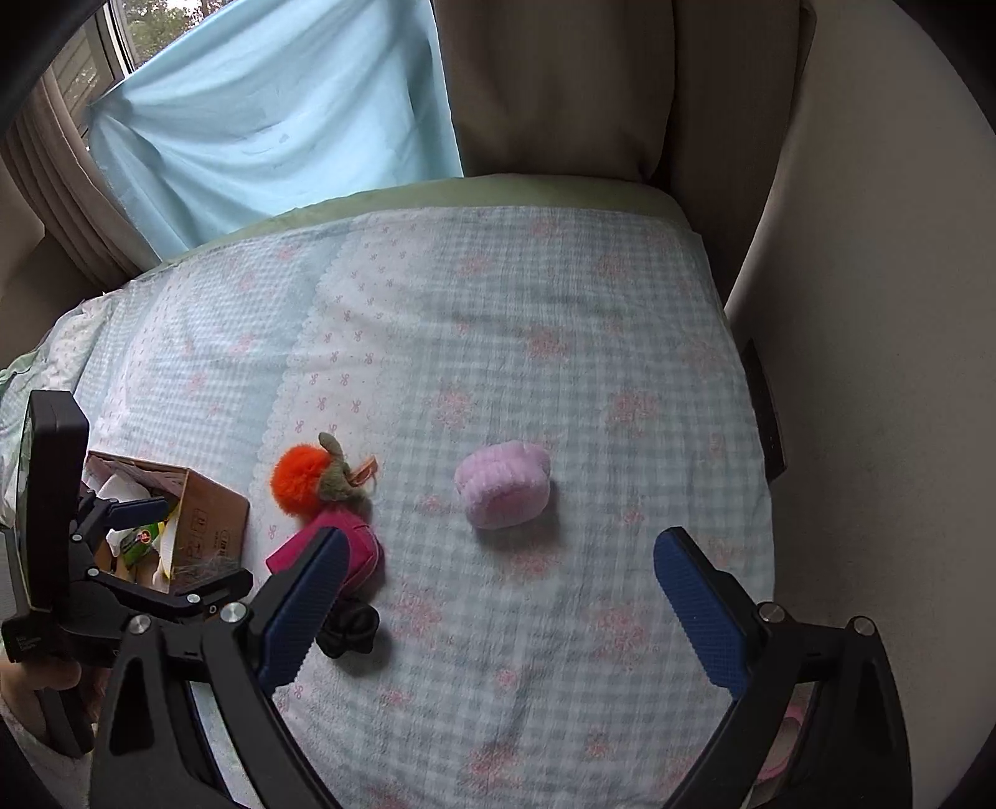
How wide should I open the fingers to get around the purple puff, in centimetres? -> 7 centimeters
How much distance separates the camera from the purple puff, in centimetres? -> 28 centimeters
